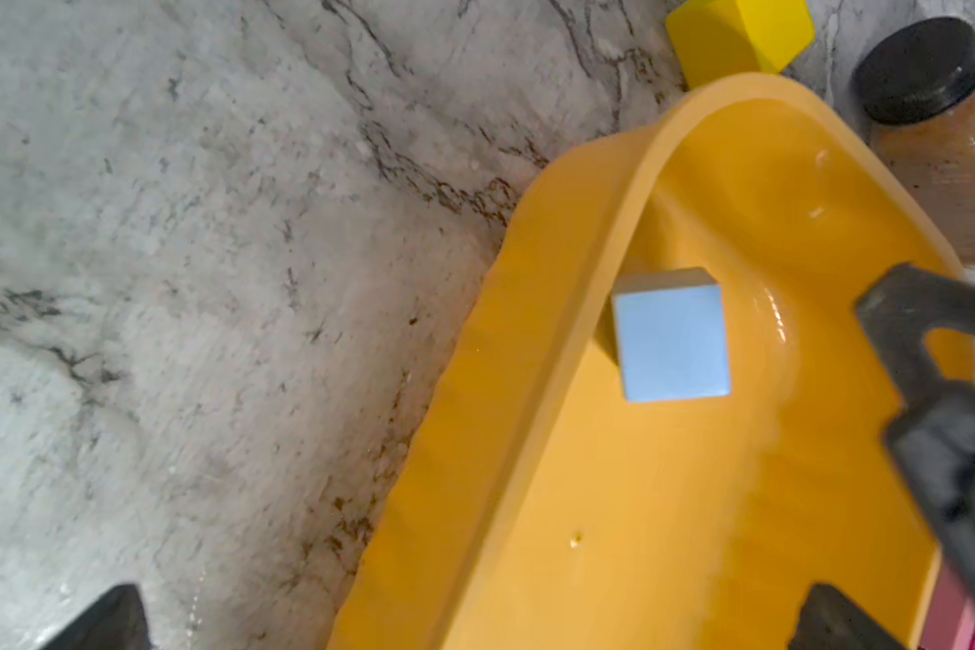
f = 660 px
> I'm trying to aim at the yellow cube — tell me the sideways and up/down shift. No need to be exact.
right: 9 centimetres, then up: 5 centimetres
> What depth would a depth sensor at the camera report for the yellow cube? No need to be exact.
roughly 20 centimetres
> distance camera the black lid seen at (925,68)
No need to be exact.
roughly 25 centimetres
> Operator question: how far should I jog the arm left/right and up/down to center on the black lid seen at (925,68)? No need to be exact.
right: 18 centimetres, then up: 3 centimetres
